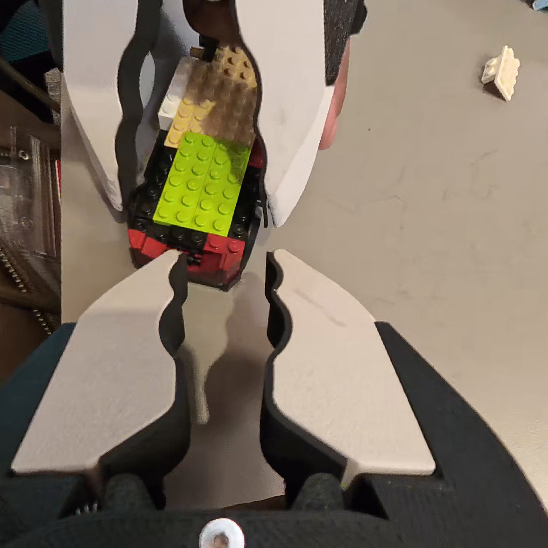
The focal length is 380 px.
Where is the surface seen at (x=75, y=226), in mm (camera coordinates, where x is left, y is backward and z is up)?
(96, -172, 22)

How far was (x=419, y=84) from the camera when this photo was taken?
0.239 m

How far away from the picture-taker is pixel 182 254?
0.121 m

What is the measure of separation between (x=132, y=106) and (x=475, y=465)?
150 mm

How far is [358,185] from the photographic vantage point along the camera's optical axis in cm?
20.4

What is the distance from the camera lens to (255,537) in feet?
0.163

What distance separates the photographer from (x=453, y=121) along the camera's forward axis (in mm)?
231

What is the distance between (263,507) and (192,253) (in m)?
0.101

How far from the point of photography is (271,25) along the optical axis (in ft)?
0.393

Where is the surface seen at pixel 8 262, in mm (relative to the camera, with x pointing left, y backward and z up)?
(114, -150, 5)

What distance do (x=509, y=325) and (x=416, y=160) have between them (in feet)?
0.308

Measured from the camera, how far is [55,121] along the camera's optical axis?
0.245 metres

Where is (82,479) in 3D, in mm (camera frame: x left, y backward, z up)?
(32, -58, -34)

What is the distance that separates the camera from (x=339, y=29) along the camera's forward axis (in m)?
0.120

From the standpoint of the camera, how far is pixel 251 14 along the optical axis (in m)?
0.119
